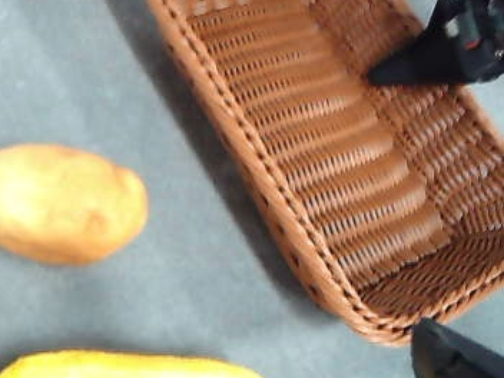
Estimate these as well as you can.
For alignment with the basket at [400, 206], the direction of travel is right.
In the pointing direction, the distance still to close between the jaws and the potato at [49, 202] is 17.6 cm.
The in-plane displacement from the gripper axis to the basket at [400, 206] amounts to 14.4 cm right and 8.5 cm down.
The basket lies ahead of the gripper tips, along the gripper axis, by 31.5 cm.
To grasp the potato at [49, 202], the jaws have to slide left.
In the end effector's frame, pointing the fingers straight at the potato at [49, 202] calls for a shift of 7.0 cm left and 3.2 cm down.
